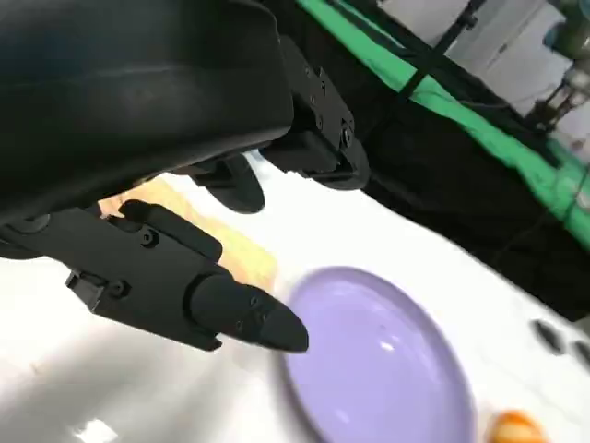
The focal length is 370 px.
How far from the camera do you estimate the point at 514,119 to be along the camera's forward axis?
1.050 m

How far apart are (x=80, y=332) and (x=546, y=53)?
1.923m

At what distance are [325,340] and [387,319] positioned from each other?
8.7cm

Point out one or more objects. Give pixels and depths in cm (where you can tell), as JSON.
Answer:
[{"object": "towel", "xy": [235, 251]}, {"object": "plate", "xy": [377, 370], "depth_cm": 32.7}]

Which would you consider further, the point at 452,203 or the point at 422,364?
the point at 452,203

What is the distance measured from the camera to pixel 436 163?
83.3 cm

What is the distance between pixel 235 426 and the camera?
24.0 cm

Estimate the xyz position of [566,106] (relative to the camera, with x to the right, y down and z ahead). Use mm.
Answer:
(775, -340, 1043)

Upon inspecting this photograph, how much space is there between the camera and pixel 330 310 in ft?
1.142

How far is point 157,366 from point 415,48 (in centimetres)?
115.2

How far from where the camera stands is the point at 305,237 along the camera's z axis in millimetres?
420

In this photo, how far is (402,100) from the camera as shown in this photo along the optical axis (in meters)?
0.794

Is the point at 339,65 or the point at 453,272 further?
the point at 339,65

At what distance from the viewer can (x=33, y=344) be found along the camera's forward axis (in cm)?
21.8

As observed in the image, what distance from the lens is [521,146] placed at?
92.2 cm

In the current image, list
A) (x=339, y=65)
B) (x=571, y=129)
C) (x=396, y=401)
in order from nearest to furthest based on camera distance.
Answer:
(x=396, y=401) < (x=339, y=65) < (x=571, y=129)

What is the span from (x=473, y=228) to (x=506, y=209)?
0.082m

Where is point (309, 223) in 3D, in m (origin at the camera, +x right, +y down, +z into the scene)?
(0.011, 0.001, 0.442)
